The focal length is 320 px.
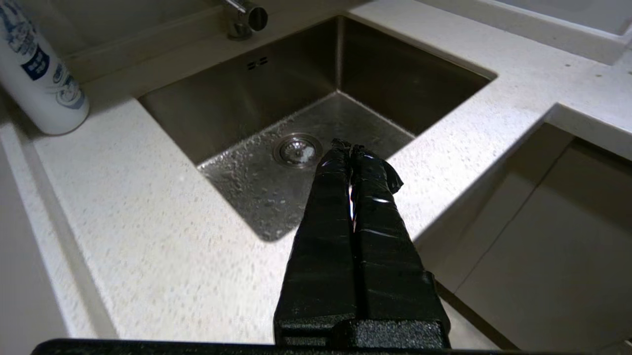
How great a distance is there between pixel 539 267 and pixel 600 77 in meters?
0.420

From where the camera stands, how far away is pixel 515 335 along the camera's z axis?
0.947 metres

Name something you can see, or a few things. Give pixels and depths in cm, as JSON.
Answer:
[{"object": "sink", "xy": [237, 104], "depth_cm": 70.8}]

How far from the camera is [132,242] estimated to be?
357 mm

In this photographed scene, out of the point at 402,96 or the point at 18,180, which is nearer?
the point at 18,180

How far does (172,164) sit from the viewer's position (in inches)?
16.89

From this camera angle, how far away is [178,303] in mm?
309

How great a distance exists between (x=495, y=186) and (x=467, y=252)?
276mm

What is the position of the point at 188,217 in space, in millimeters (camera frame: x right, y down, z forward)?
(-149, 40, 375)

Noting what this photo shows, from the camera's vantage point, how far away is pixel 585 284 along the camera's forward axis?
0.667 m

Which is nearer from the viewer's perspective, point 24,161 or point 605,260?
point 24,161

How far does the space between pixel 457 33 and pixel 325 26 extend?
0.290m

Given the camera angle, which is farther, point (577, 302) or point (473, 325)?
point (473, 325)

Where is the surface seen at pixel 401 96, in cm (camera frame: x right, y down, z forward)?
(20.0, -20.5, 75.1)

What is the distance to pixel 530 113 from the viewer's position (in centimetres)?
49.1

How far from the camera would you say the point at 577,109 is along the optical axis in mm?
495

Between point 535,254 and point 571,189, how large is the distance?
209 mm

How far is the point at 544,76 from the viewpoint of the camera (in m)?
0.556
